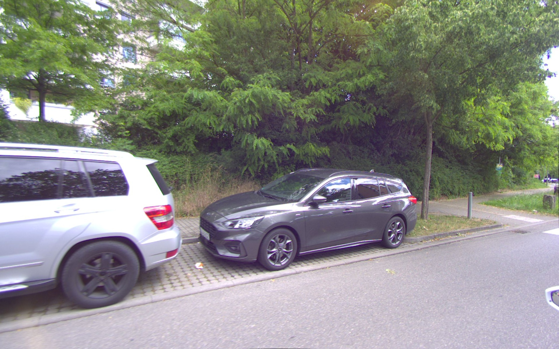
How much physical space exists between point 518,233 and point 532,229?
40.9 inches

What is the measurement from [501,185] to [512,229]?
18835 millimetres

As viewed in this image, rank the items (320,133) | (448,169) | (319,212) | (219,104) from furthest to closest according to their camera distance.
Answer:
(448,169)
(320,133)
(219,104)
(319,212)

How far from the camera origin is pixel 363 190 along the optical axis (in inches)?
237

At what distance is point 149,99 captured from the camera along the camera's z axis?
9.08m

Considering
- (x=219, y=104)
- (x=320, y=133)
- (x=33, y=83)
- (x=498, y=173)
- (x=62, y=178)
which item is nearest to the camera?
(x=62, y=178)

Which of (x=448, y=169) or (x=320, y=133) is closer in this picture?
(x=320, y=133)

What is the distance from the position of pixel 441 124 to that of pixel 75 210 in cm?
1072

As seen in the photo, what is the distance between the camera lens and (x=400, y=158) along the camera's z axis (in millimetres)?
13380

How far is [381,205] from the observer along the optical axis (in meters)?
5.47

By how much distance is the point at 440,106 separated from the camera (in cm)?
683

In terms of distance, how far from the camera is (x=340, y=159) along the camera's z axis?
34.3 feet

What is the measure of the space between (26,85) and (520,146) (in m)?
24.2

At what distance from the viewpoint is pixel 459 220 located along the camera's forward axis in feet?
26.2

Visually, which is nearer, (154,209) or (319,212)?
(154,209)

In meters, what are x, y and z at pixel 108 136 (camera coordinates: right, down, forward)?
(-5.22, -1.17, 8.63)

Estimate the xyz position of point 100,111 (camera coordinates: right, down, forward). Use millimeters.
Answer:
(-5773, -1979, 9107)

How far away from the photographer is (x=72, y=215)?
9.50 ft

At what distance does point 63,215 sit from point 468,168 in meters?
19.8

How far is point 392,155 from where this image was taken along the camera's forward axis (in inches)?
524

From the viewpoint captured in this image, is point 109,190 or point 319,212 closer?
point 109,190

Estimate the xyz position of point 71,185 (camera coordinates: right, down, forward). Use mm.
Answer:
(-2182, 84, 2981)

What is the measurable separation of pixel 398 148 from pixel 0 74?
1394 cm
